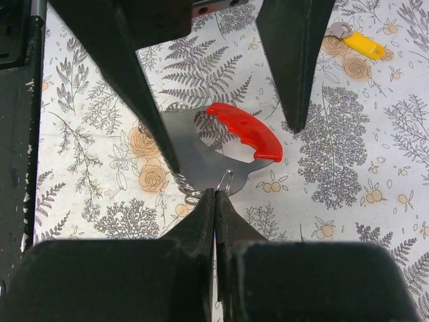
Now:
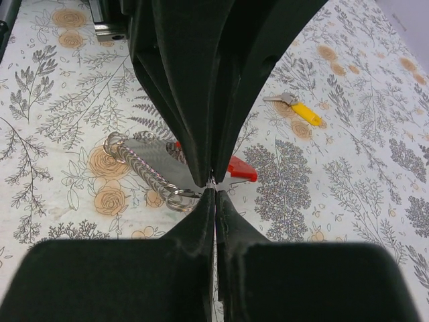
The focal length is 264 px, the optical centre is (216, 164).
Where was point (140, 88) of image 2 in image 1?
[167, 56]
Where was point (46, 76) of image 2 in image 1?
[81, 63]
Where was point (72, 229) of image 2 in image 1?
[124, 207]
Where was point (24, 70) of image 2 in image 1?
[62, 63]
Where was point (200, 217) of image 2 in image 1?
on the gripper
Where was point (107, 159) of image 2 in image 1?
[145, 138]
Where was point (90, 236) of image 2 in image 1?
[140, 212]
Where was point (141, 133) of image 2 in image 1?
[174, 105]
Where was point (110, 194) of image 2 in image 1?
[152, 172]
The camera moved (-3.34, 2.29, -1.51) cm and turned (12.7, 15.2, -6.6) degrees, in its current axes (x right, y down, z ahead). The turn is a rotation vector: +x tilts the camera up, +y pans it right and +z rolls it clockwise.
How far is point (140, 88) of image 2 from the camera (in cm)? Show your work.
Same point in image 1: (167, 56)
Lens distortion: small
Without the rotation = (167, 56) rotated by (-12.7, -15.2, 6.6) degrees = (105, 105)
Shift in x = 105 - 140 = -35 px
Pixels from centre = 105 - 216 = -111 px
Depth = (focal length · move right - pixels from centre · move ahead) / shift = (264 · (-3.34) - (-111) · (-1.51)) / (-35) = (-881.76 - 167.61) / (-35) = -1049.37 / (-35) = 30.0 cm
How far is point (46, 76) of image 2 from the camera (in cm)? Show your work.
Same point in image 1: (81, 63)
Lens distortion: small
Without the rotation = (81, 63) rotated by (-12.7, -15.2, 6.6) degrees = (3, 93)
Shift in x = 3 - 46 = -43 px
Pixels from centre = 3 - 216 = -213 px
Depth = (focal length · move right - pixels from centre · move ahead) / shift = (264 · (-3.34) - (-213) · (-1.51)) / (-43) = (-881.76 - 321.63) / (-43) = -1203.39 / (-43) = 28.0 cm
